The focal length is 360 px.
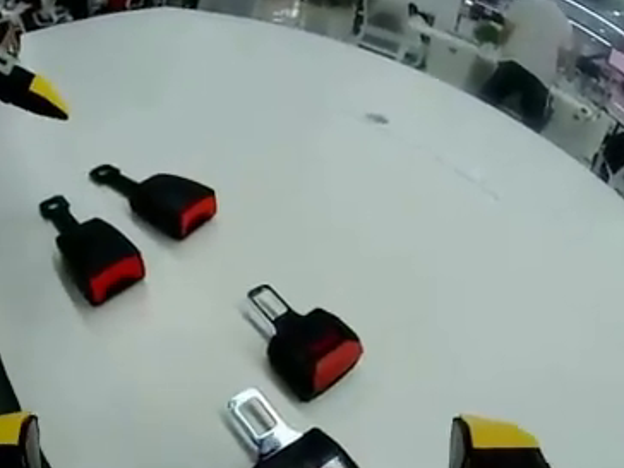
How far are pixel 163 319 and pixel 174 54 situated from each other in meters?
0.744

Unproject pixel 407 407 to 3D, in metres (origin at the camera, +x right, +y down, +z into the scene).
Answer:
(0.073, 0.118, 0.232)

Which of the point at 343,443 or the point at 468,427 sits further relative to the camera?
the point at 343,443

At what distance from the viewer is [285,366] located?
22.1cm

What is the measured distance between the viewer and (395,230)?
399 millimetres

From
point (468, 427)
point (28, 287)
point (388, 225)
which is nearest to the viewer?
point (468, 427)

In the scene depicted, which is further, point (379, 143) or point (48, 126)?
point (379, 143)

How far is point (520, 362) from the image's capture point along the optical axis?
290 millimetres

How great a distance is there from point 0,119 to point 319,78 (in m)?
0.654

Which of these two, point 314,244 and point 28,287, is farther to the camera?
point 314,244

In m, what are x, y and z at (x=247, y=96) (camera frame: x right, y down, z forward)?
(-0.102, -0.240, 0.596)

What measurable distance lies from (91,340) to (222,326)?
9.6cm

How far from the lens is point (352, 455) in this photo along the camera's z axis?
197 mm

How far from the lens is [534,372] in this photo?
284mm

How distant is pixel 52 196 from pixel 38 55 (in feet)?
2.705

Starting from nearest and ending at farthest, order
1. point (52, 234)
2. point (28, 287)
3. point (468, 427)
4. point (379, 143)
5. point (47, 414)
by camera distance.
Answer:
point (468, 427) → point (47, 414) → point (28, 287) → point (52, 234) → point (379, 143)

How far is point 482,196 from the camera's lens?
0.541 meters

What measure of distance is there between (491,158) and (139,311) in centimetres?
73.6

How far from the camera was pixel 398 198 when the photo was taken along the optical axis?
459 millimetres

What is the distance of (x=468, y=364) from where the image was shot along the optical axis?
27.5cm

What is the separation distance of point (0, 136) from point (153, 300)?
17.08 inches

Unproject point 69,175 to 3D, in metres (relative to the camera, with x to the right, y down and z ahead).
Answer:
(-0.274, -0.075, 0.349)

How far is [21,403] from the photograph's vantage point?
15.7 centimetres
